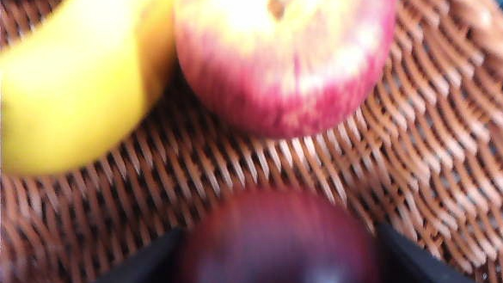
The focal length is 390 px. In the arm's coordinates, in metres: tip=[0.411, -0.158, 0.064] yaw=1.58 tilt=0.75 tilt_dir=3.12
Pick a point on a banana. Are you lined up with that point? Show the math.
Banana: pixel (87, 82)
Going straight down, the gripper lands at: (284, 236)
Gap right in the image ~ -0.054 m
Gap up in the image ~ 0.035 m
Image right, in the arm's axes = (cos(yaw), sin(yaw)) = (cos(1.58), sin(1.58)) = (-0.009, 1.000)
Image up, in the arm's axes = (-sin(yaw), cos(yaw)) = (-1.000, -0.009)
Move = gap right * image right + gap up * image up = -0.054 * (-0.009, 1.000) + 0.035 * (-1.000, -0.009) = (-0.035, -0.054) m
Goal = tip + move = (0.411, -0.158) + (-0.035, -0.054) = (0.376, -0.212) m
Length of the move = sqrt((-0.035)**2 + (-0.054)**2) = 0.064 m
Lined up (within 0.02 m)? 0.064 >= 0.02, so no
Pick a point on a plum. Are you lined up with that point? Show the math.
Plum: pixel (279, 272)
Going straight down, the gripper lands at: (284, 236)
Gap right in the image ~ -0.003 m
Gap up in the image ~ -0.014 m
Image right, in the arm's axes = (cos(yaw), sin(yaw)) = (cos(1.58), sin(1.58)) = (-0.009, 1.000)
Image up, in the arm's axes = (-sin(yaw), cos(yaw)) = (-1.000, -0.009)
Move = gap right * image right + gap up * image up = -0.003 * (-0.009, 1.000) + (-0.014) * (-1.000, -0.009) = (0.014, -0.003) m
Goal = tip + move = (0.411, -0.158) + (0.014, -0.003) = (0.425, -0.161) m
Length of the move = sqrt(0.014**2 + (-0.003)**2) = 0.014 m
Lined up (within 0.02 m)? 0.014 < 0.02, so yes
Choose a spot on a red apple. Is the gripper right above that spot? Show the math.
Red apple: pixel (284, 31)
Going straight down, the gripper lands at: (284, 236)
Gap right in the image ~ -0.002 m
Gap up in the image ~ 0.047 m
Image right, in the arm's axes = (cos(yaw), sin(yaw)) = (cos(1.58), sin(1.58)) = (-0.009, 1.000)
Image up, in the arm's axes = (-sin(yaw), cos(yaw)) = (-1.000, -0.009)
Move = gap right * image right + gap up * image up = -0.002 * (-0.009, 1.000) + 0.047 * (-1.000, -0.009) = (-0.047, -0.002) m
Goal = tip + move = (0.411, -0.158) + (-0.047, -0.002) = (0.364, -0.160) m
Length of the move = sqrt((-0.047)**2 + (-0.002)**2) = 0.047 m
Lined up (within 0.02 m)? 0.047 >= 0.02, so no
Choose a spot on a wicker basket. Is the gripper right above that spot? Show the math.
Wicker basket: pixel (447, 133)
Going straight down, the gripper lands at: (284, 236)
Gap right in the image ~ 0.056 m
Gap up in the image ~ 0.034 m
Image right, in the arm's axes = (cos(yaw), sin(yaw)) = (cos(1.58), sin(1.58)) = (-0.009, 1.000)
Image up, in the arm's axes = (-sin(yaw), cos(yaw)) = (-1.000, -0.009)
Move = gap right * image right + gap up * image up = 0.056 * (-0.009, 1.000) + 0.034 * (-1.000, -0.009) = (-0.035, 0.056) m
Goal = tip + move = (0.411, -0.158) + (-0.035, 0.056) = (0.376, -0.102) m
Length of the move = sqrt((-0.035)**2 + 0.056**2) = 0.066 m
Lined up (within 0.02 m)? 0.066 >= 0.02, so no
